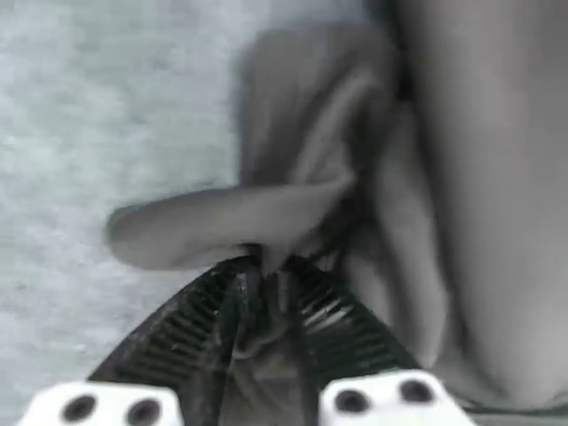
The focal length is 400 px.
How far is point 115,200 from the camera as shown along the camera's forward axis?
0.12 meters

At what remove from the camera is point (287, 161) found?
11.6 centimetres

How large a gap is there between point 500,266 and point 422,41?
0.07m

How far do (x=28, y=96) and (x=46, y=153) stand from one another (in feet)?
0.05

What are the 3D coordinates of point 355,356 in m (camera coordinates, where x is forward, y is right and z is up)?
(0.087, 0.016, -0.032)

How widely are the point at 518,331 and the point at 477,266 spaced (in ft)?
0.08

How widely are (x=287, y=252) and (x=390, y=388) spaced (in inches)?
2.24

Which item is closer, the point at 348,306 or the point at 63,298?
the point at 348,306

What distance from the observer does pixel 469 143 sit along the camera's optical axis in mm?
104

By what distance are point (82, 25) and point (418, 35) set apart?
0.08 m

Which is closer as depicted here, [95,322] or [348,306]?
[348,306]

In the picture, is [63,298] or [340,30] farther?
[63,298]

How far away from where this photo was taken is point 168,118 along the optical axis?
0.11 metres

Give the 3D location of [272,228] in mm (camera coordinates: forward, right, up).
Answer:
(121, -2, -6)

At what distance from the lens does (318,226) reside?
124mm

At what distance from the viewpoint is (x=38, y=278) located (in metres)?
0.12

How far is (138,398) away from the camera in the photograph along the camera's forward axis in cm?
7.3

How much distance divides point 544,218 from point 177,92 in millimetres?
106

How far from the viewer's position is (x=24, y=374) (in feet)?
0.45

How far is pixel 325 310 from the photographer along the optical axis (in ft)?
0.33

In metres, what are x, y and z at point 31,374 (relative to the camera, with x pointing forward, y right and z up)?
(0.137, -0.084, -0.057)
